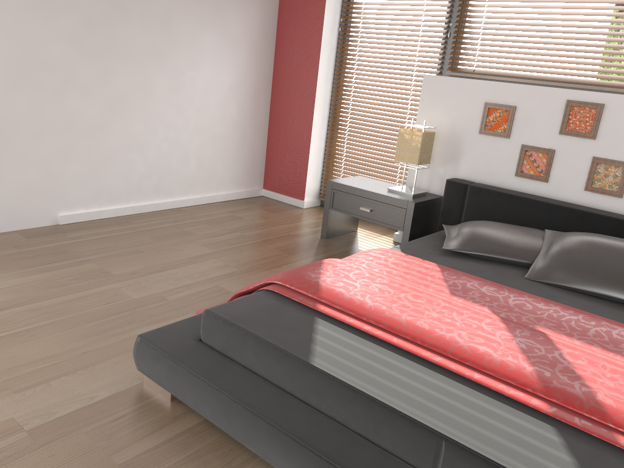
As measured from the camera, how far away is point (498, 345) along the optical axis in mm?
1740

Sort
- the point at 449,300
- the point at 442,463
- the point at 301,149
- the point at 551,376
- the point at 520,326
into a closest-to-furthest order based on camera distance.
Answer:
the point at 442,463 → the point at 551,376 → the point at 520,326 → the point at 449,300 → the point at 301,149

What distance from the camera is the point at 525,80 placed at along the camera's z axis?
3.52m

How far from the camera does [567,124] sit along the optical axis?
3.16m

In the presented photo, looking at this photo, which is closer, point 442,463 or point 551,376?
point 442,463

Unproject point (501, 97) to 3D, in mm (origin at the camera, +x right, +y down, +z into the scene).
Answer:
(1182, -851, 3375)

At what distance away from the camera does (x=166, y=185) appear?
4.12 metres

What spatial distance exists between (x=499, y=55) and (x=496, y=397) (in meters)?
2.77

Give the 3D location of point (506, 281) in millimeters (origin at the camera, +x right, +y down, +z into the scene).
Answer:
(898, 221, 2492)

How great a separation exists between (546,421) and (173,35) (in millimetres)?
3438

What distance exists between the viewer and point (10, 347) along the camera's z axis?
6.79 ft

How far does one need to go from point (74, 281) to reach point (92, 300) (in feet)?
0.86

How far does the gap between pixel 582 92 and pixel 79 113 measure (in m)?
3.05

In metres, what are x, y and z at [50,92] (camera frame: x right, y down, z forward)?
(-1.59, -0.85, 3.27)

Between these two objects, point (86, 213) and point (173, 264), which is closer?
point (173, 264)

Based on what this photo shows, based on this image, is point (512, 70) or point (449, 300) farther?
point (512, 70)

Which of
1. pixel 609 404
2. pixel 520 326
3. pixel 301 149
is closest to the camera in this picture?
pixel 609 404

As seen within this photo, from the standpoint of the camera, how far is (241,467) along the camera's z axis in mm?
1593

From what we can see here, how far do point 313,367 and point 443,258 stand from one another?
134 centimetres

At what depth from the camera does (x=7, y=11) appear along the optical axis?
9.78 feet

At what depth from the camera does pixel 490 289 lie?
2.27 metres

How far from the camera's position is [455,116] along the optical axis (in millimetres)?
3581

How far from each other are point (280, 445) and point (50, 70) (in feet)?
9.10
